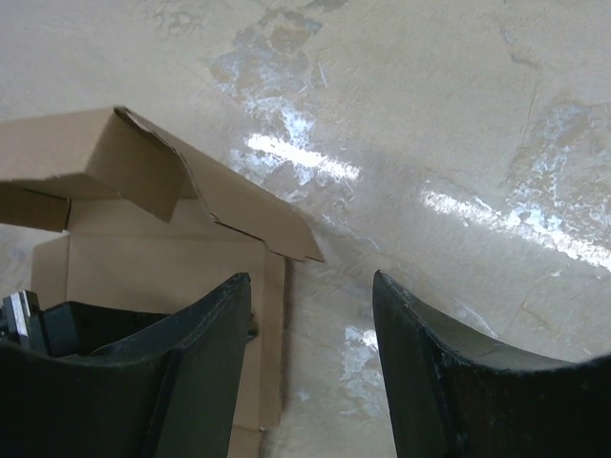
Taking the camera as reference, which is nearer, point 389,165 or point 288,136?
point 389,165

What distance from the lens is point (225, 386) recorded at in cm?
10.7

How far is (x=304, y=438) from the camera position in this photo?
0.245 m

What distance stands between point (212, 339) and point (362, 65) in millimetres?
215

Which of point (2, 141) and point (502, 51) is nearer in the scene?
point (2, 141)

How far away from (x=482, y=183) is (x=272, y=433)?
210 millimetres

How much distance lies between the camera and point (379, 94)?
242 millimetres

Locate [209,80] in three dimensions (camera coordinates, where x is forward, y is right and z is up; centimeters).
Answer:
(28.7, -7.9, 11.8)

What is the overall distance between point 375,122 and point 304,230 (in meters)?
0.083

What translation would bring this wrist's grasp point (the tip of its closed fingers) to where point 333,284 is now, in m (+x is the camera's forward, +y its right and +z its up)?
(0.095, 0.015, -0.015)

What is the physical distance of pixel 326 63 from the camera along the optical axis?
0.255 m

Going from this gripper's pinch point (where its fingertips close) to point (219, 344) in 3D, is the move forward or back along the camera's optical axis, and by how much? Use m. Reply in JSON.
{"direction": "back", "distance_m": 0.050}

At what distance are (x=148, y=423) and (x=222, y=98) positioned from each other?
26.1 cm

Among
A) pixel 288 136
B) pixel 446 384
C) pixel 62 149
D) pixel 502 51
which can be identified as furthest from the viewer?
pixel 288 136

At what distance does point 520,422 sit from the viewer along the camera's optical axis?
0.049m

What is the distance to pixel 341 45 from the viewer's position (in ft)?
0.828

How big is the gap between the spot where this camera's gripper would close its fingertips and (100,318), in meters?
0.106

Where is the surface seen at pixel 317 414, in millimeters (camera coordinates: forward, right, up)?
(243, 3, -117)

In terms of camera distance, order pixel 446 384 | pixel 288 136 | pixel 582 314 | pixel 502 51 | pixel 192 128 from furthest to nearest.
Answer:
pixel 192 128, pixel 288 136, pixel 502 51, pixel 582 314, pixel 446 384

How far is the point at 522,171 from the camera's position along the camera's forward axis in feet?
0.695

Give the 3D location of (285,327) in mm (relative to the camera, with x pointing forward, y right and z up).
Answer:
(254, -18, -63)

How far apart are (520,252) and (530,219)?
0.062 feet

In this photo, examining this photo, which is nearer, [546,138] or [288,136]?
[546,138]

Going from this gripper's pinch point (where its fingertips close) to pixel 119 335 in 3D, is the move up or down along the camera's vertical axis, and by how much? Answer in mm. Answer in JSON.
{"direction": "down", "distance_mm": 32}

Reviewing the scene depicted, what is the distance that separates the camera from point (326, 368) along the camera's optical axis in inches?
9.55

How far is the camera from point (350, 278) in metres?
0.241

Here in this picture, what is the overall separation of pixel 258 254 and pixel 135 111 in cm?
16.6
